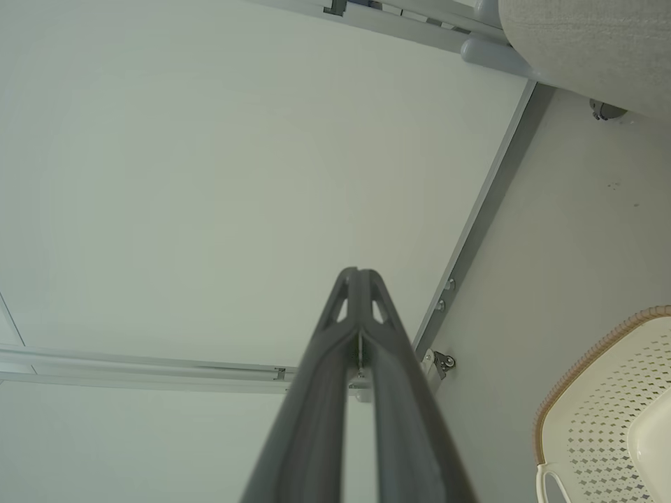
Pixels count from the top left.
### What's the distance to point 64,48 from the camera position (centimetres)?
60.8 cm

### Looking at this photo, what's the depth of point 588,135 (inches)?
23.4 in

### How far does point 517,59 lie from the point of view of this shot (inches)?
25.0 in

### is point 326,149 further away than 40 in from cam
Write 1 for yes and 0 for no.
0

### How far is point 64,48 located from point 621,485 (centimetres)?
110.2 cm

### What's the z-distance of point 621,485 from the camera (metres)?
0.411 m

